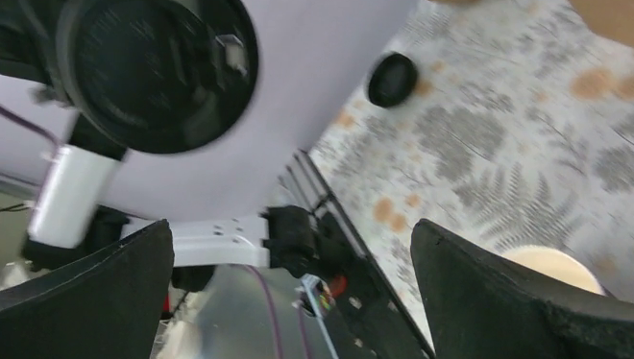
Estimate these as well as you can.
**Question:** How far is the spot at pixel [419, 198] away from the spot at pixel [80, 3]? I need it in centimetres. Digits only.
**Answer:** 50.3

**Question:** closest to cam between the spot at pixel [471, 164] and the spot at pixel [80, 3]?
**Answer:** spot at pixel [80, 3]

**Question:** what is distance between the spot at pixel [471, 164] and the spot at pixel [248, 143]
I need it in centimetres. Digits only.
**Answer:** 45.4

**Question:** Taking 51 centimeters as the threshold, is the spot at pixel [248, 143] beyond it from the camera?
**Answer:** yes

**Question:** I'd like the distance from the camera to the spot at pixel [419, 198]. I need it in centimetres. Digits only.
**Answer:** 59.4

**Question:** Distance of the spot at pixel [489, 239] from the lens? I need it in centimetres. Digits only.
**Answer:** 49.1

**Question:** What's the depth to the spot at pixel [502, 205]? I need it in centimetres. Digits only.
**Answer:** 49.3

